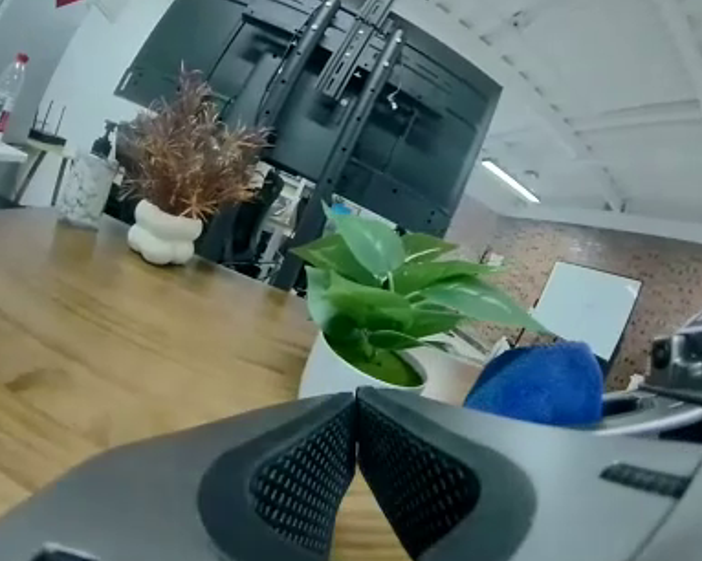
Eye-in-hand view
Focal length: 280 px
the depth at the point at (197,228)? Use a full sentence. In this image, the depth of the point at (197,228) is roughly 40.8 cm.
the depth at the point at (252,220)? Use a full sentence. In this image, the depth of the point at (252,220) is roughly 175.6 cm.
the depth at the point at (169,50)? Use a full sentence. In this image, the depth of the point at (169,50) is roughly 60.6 cm.
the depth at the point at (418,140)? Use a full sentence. In this image, the depth of the point at (418,140) is roughly 83.0 cm.
